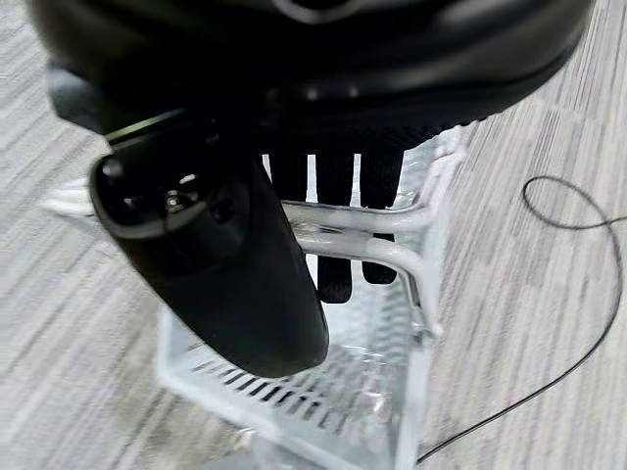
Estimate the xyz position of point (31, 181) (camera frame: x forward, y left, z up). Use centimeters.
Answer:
(77.0, 74.2, 16.5)

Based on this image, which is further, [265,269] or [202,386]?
[202,386]

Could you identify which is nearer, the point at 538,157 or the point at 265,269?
the point at 265,269

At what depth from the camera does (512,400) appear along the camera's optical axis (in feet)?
1.83

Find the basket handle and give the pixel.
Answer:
(364, 236)

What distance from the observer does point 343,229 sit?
0.324ft

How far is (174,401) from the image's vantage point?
55.9 centimetres

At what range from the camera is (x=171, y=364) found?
1.020ft

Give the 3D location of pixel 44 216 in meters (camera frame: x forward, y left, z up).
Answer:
(0.726, 0.666, 0.068)

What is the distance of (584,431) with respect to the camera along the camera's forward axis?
0.54 meters

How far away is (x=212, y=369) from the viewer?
0.32 meters

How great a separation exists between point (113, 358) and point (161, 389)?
12.0cm

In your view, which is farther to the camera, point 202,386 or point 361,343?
point 361,343

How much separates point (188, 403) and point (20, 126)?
0.95 metres

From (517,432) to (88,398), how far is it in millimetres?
810

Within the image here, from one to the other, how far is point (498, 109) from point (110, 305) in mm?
764

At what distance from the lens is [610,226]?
0.71m

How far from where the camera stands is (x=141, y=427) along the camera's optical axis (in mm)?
540
